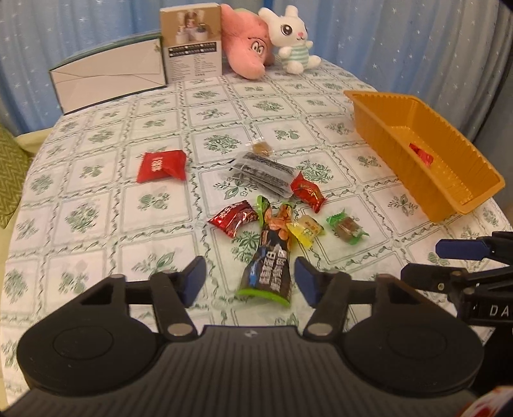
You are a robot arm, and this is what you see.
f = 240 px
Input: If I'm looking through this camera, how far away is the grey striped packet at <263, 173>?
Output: About 268 millimeters from the camera.
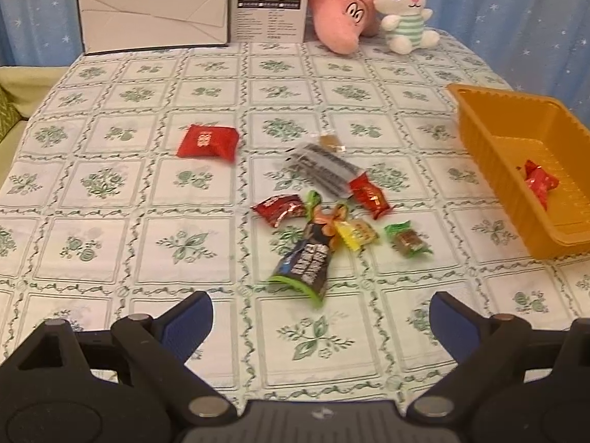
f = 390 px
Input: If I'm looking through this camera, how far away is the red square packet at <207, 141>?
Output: About 386 millimeters from the camera.
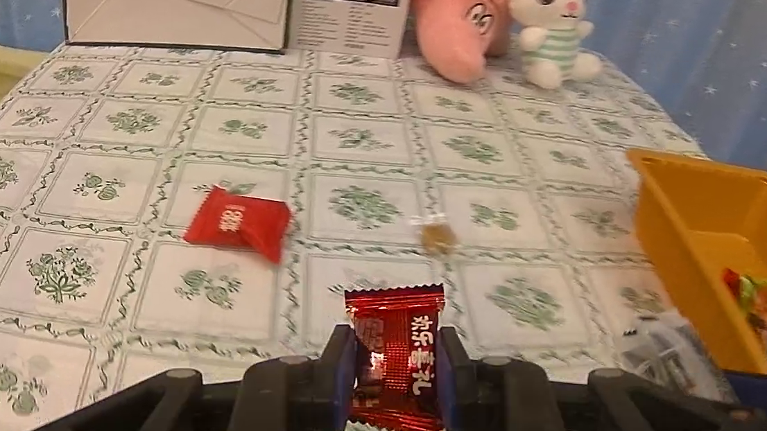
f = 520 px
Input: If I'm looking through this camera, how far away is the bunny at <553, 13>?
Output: About 558 millimeters from the camera.
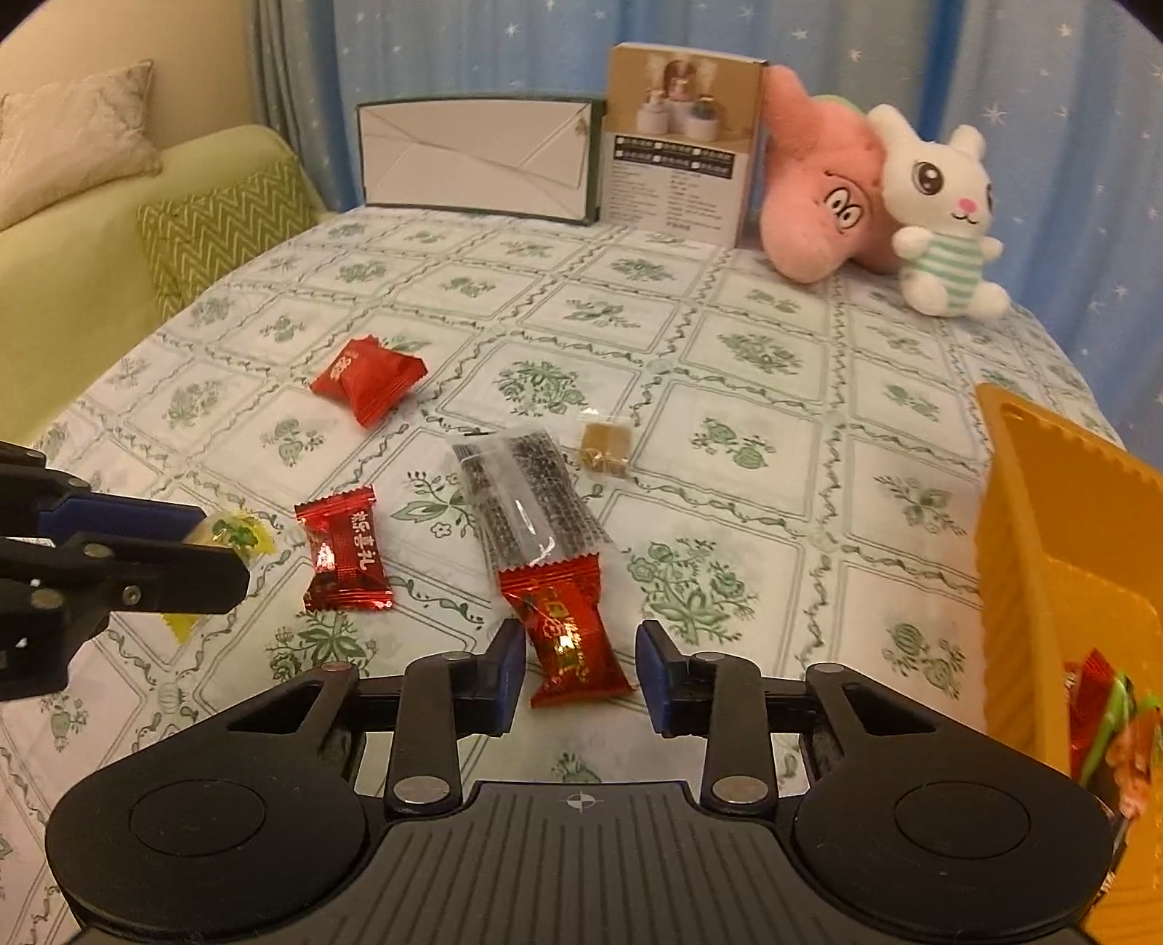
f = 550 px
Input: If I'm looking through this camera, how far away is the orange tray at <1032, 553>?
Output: About 127 millimeters from the camera.
